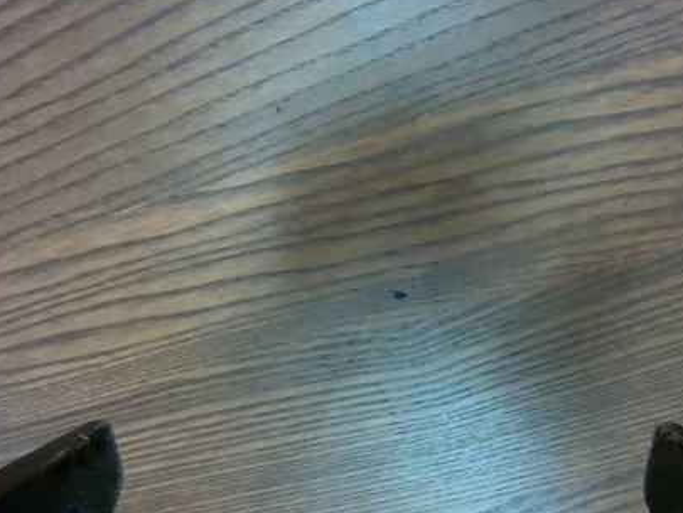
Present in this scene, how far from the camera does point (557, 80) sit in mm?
182

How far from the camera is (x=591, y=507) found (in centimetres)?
22.6

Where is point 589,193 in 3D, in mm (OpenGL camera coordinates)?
(89, 23, -191)

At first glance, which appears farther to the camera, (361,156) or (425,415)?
(425,415)

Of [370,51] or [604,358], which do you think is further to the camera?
[604,358]

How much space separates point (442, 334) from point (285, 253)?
0.068m

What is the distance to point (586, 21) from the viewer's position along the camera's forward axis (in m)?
0.176

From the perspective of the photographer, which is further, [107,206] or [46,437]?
[46,437]

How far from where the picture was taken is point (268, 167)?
20.2cm

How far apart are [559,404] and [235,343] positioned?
0.435 feet

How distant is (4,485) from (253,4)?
163 mm

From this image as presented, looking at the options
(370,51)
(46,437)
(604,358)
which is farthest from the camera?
(46,437)

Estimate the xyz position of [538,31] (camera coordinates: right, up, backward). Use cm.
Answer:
(6.7, 7.6, -17.8)

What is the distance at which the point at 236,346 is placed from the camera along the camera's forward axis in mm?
223

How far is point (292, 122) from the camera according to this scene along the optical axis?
0.644ft

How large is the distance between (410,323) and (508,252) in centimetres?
4.6

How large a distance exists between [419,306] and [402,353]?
0.83 inches

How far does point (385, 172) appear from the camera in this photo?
0.197 m

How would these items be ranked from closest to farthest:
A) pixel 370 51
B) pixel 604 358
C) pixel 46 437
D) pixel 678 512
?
1. pixel 678 512
2. pixel 370 51
3. pixel 604 358
4. pixel 46 437

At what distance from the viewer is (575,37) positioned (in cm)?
17.7

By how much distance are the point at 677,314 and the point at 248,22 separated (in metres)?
0.190

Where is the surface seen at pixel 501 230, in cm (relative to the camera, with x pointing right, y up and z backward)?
(5.9, 1.0, -19.8)

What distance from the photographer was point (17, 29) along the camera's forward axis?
0.199m
